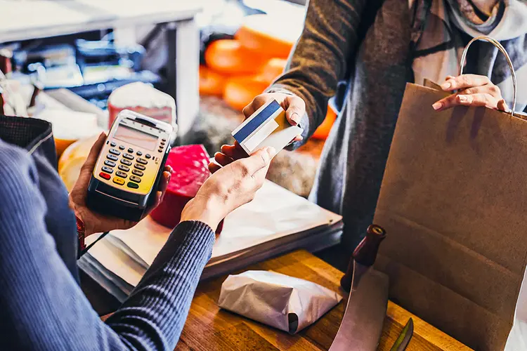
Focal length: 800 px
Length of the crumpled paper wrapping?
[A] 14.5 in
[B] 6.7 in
[B] 6.7 in
